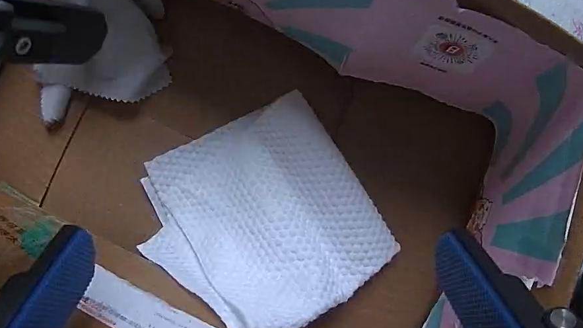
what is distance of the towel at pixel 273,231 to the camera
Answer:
18.4 cm
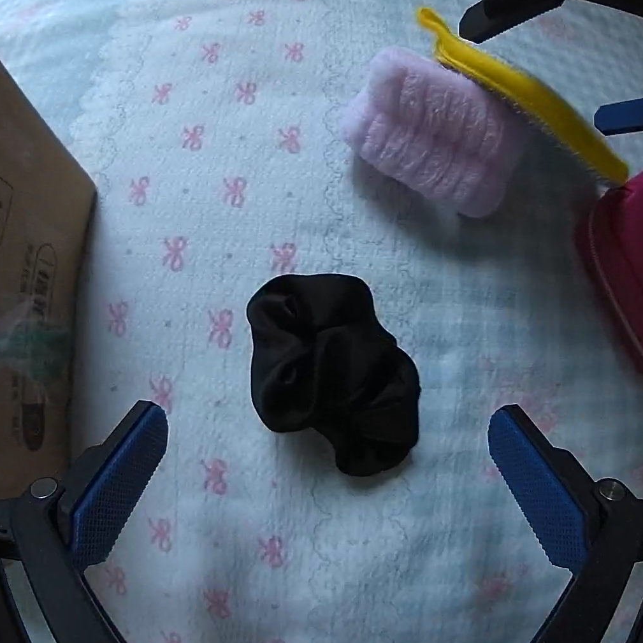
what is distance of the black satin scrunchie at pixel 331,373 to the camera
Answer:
11.3 cm
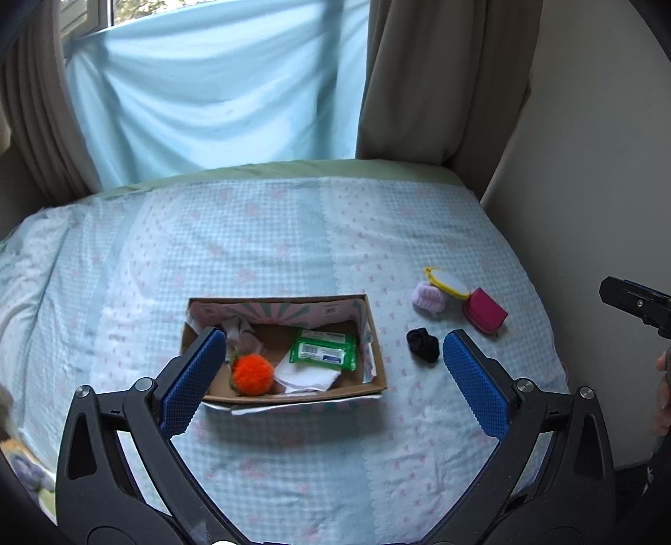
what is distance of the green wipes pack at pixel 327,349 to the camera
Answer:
44.3 cm
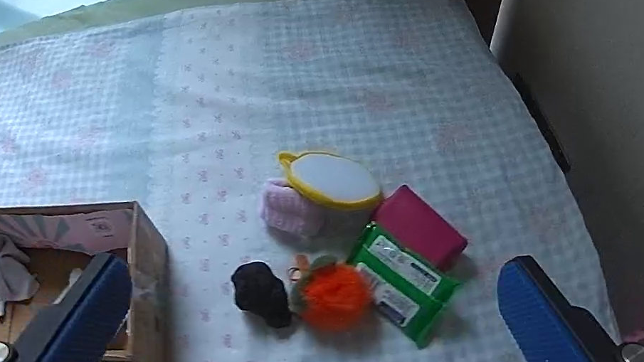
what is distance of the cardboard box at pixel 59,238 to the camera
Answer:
46.3 cm
